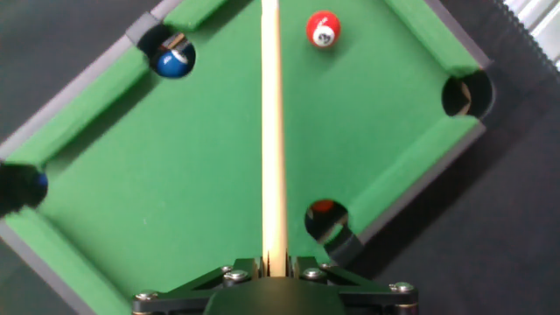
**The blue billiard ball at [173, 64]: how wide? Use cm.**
2.3 centimetres

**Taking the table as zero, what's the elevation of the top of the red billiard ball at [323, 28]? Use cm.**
2.4 centimetres

